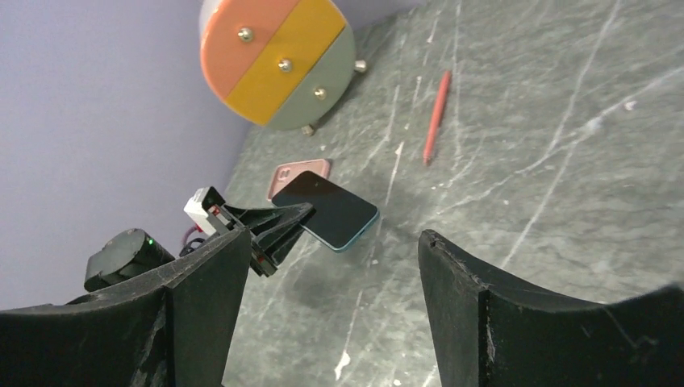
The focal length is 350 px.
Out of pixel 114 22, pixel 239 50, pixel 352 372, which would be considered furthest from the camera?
pixel 114 22

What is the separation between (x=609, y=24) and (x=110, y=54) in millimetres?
831

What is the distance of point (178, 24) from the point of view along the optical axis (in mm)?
784

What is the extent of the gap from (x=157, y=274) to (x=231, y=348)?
57.9 centimetres

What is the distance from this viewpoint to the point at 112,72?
0.70 m

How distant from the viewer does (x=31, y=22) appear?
2.021ft

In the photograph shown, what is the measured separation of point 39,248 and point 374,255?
0.62 meters

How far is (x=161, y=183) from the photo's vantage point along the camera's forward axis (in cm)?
76.8

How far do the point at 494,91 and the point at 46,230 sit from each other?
0.79 m

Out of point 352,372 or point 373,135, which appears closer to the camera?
point 352,372

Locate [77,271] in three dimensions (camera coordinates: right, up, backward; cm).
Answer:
(-52.1, -15.3, -66.7)

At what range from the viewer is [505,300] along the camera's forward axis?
71 mm

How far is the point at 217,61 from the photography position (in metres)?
0.52

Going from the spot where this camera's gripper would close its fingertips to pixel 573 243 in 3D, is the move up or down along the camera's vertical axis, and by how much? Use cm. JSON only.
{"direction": "down", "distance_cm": 2.9}

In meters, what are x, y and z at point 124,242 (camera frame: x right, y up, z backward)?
(-0.223, -0.050, -0.346)

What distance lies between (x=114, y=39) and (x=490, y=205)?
0.78 m

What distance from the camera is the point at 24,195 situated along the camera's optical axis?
614 mm

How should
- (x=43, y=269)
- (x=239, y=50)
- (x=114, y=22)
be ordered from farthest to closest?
(x=114, y=22)
(x=43, y=269)
(x=239, y=50)

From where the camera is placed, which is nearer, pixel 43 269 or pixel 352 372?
pixel 352 372

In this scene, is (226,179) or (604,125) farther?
(226,179)

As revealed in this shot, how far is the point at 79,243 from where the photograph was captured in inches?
26.30

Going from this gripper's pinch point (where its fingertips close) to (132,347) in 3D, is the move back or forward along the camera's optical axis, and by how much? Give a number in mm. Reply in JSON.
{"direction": "back", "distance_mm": 81}

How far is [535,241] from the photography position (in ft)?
1.11

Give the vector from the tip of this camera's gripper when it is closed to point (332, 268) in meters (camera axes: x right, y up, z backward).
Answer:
(-0.017, -0.092, -0.356)

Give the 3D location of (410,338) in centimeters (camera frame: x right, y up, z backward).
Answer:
(6.8, -16.2, -38.6)

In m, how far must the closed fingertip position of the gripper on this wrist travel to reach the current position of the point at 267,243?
0.27

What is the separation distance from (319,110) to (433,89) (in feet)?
0.70
